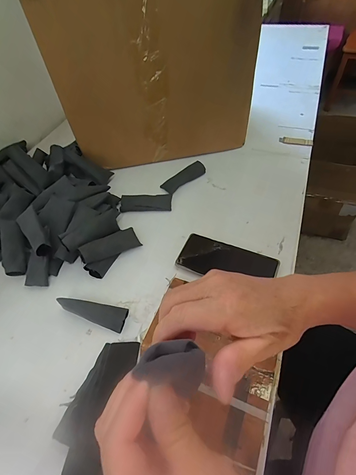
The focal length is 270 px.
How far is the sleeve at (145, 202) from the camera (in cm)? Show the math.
Opposite edges: (120, 204), (171, 202)
True size across the view ≈ 10.6 cm
Size in pixels = √((171 - 120)² + (204 - 202)²) = 51 px
Depth = focal length × true size / size in pixels = 270 × 10.6 / 51 = 56.1 cm
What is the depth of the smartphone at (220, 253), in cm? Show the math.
Opposite edges: (182, 248), (274, 276)
True size across the view ≈ 16.5 cm
Size in pixels = √((274 - 182)² + (276 - 248)²) = 96 px
Depth = focal length × true size / size in pixels = 270 × 16.5 / 96 = 46.4 cm
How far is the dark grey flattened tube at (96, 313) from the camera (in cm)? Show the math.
Opposite edges: (56, 299), (127, 317)
True size across the view ≈ 11.2 cm
Size in pixels = √((127 - 56)² + (317 - 299)²) = 73 px
Depth = focal length × true size / size in pixels = 270 × 11.2 / 73 = 41.4 cm
